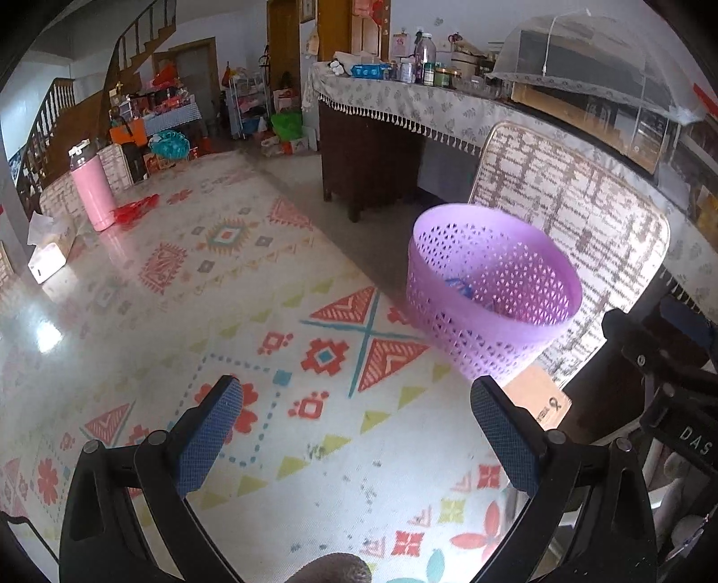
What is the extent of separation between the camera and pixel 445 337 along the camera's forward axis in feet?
0.828

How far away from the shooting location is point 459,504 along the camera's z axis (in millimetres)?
127

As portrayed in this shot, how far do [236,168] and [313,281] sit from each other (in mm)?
381

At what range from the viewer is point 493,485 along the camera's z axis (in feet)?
0.438

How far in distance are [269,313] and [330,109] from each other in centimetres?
151.0

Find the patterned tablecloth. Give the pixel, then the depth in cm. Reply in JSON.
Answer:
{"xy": [251, 314], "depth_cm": 22.8}

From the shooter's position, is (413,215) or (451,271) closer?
(451,271)

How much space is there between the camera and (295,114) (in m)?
2.498

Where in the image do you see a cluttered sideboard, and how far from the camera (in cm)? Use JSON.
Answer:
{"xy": [404, 103], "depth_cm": 88.9}

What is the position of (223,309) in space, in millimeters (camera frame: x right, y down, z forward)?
(-122, 10, 231)

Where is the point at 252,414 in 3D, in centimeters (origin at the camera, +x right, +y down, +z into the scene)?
(-7.3, 8.0, 16.9)

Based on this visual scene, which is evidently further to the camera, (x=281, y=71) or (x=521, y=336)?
(x=281, y=71)

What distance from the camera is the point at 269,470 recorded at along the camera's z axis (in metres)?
0.143

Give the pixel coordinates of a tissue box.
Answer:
(47,254)

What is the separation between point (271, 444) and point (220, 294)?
0.152 m

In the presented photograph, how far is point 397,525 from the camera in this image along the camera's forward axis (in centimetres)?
12.1

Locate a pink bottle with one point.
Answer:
(92, 191)

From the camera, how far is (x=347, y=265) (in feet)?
0.895

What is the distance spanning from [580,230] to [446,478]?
463 mm

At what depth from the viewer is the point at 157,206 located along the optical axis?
387 millimetres

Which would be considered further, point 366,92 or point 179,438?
point 366,92
